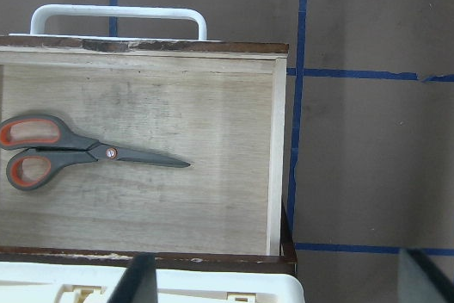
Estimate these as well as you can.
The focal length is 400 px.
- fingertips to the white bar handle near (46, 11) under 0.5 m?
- Yes
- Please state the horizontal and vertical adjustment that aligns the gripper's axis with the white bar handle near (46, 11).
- Left 0.202 m / up 0.134 m
